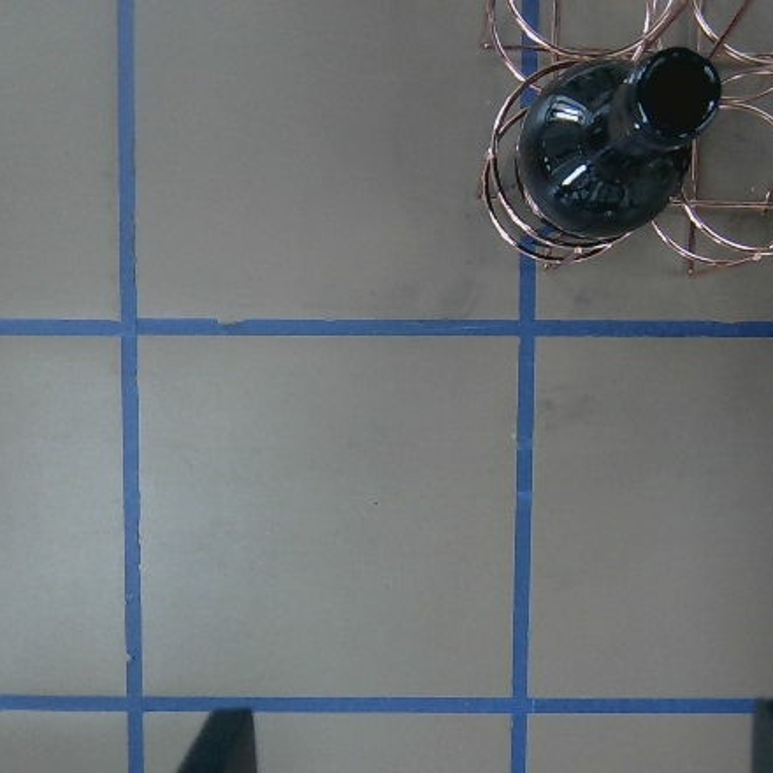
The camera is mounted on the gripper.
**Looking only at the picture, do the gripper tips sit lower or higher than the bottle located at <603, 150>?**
lower

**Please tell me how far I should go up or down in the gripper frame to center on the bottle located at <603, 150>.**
5.8 inches up

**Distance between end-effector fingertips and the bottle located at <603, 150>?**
8.7 inches

